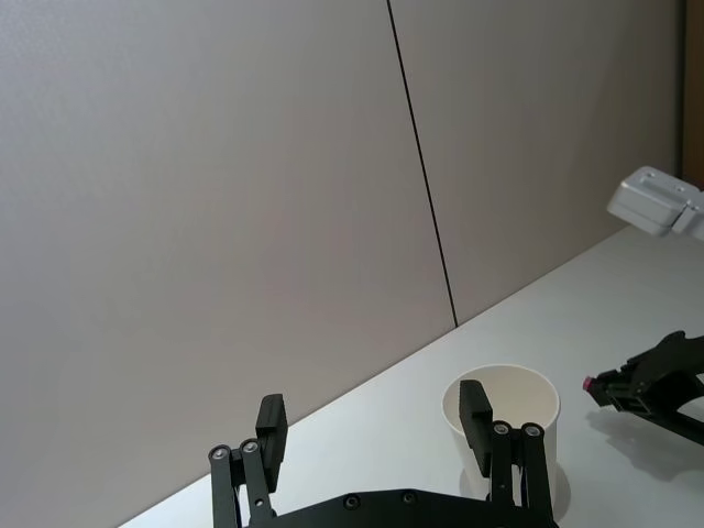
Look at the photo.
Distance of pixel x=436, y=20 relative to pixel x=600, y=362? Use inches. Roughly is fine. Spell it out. eighteen inches
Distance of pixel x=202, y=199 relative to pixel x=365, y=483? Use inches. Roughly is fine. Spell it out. thirteen inches
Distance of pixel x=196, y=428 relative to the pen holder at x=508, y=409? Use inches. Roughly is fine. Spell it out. thirteen inches
